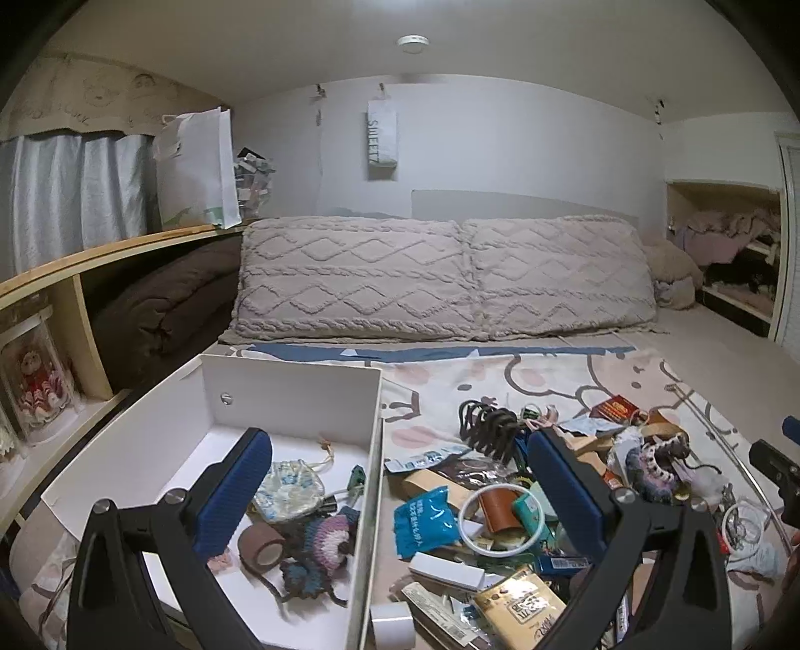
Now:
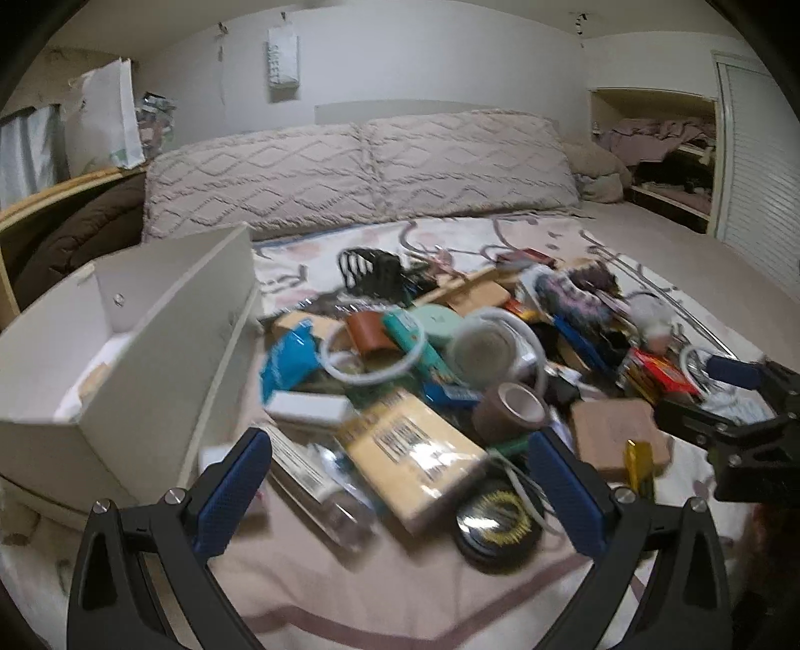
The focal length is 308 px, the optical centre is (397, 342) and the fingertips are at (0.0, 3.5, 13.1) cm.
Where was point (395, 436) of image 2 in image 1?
[522, 605]
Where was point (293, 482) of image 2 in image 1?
[443, 631]
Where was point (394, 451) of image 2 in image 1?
[520, 616]
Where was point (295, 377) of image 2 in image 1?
[435, 542]
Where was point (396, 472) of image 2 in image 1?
[520, 629]
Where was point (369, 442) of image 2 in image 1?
[503, 609]
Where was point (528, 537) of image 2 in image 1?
out of view
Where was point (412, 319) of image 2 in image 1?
[535, 501]
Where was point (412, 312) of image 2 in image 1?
[532, 489]
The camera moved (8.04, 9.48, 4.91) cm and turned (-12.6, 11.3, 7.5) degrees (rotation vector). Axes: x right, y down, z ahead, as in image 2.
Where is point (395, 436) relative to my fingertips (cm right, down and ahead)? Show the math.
Same point in image 1: (522, 605)
Lens distortion: too large to triangulate
Estimated depth ≈ 15.9 cm
Right of the camera = (x - centre x) * depth / focal length = (395 - 397) * 15.9 / 308 = -0.1 cm
Down from the camera = (y - centre y) * depth / focal length = (436 - 342) * 15.9 / 308 = 4.9 cm
Offset = (right, down, depth) - fingertips = (-0.1, 4.9, 15.9) - (0.0, 3.5, 13.1) = (-0.1, 1.4, 2.8) cm
Between the fingers? no
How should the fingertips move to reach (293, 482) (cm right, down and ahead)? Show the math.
Same point in image 1: (443, 631)
Lens distortion: too large to triangulate
Estimated depth ≈ 14.7 cm
Right of the camera ≈ -5.6 cm
Down from the camera ≈ 7.5 cm
Offset = (right, down, depth) - fingertips = (-5.6, 7.5, 14.7) - (0.0, 3.5, 13.1) = (-5.6, 4.0, 1.6) cm
Between the fingers? no
